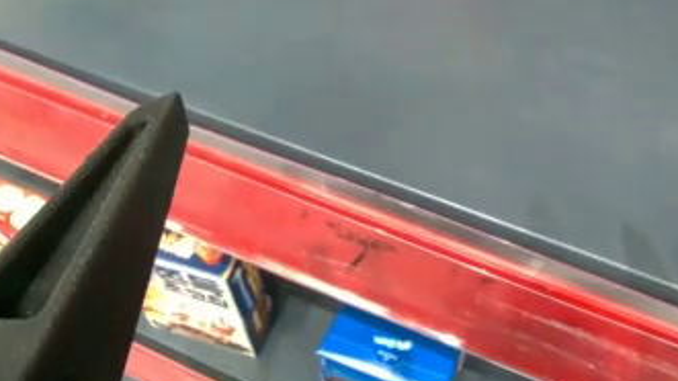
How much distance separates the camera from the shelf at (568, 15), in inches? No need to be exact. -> 12 inches
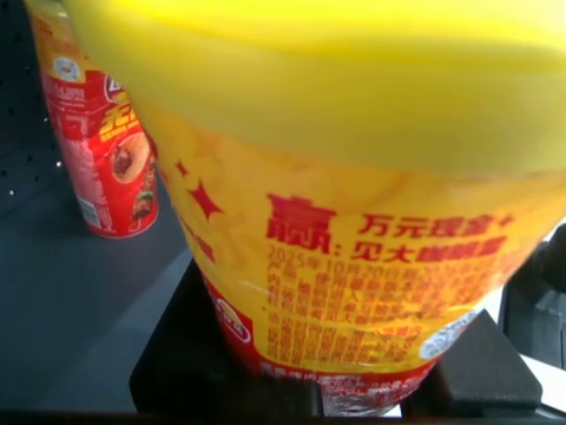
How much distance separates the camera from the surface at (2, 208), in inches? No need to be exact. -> 13 inches
